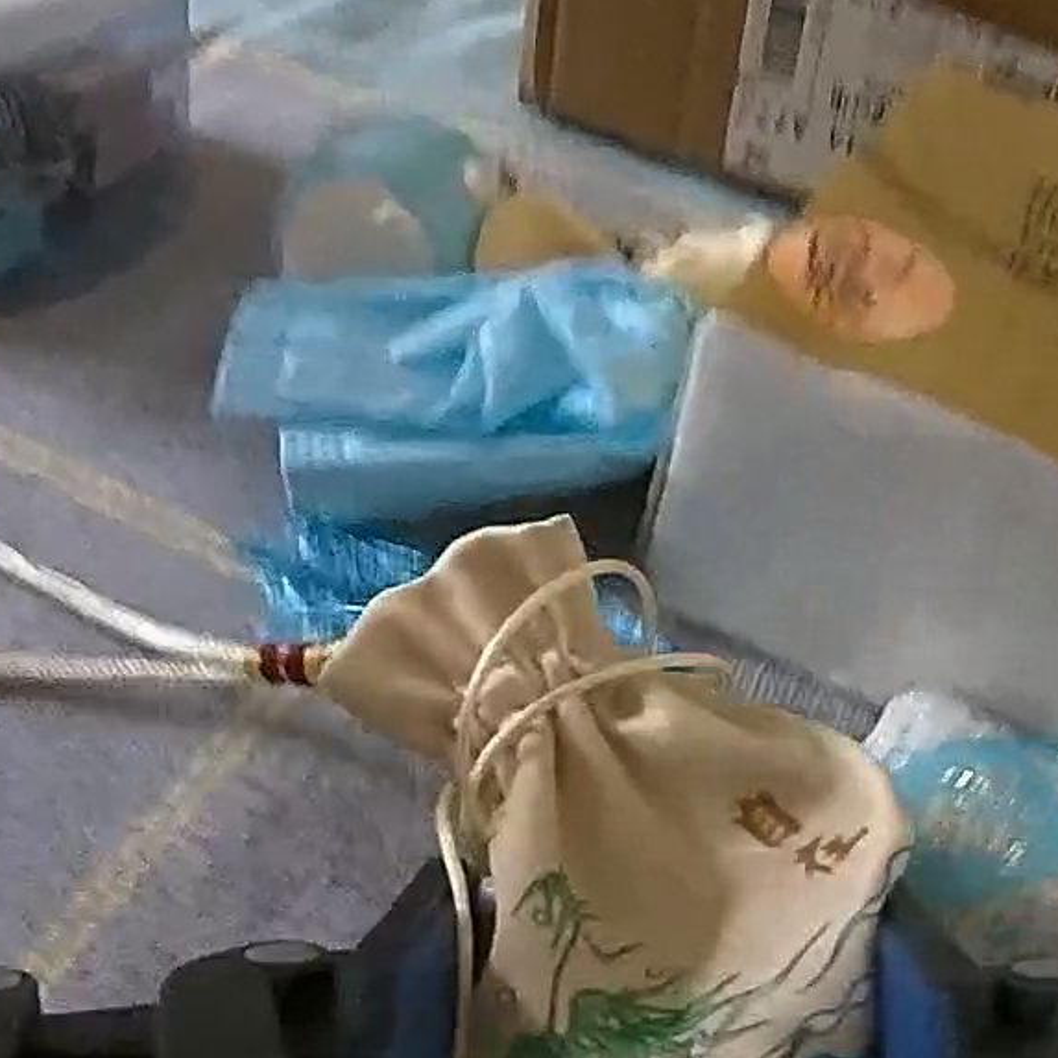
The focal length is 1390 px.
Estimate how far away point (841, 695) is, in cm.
22.9
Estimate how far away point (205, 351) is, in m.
0.267
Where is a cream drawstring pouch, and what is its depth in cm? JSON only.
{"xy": [682, 924], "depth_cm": 12.9}
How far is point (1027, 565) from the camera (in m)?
0.200
